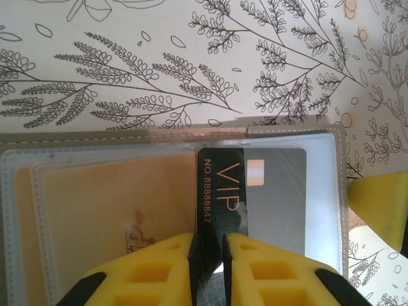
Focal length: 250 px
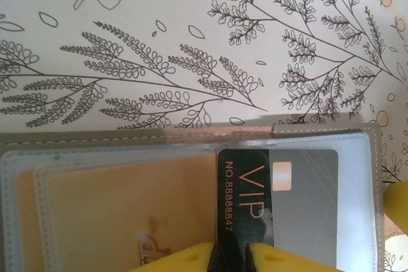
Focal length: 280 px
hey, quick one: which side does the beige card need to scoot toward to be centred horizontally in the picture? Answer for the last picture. right
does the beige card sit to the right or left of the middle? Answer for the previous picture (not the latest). left
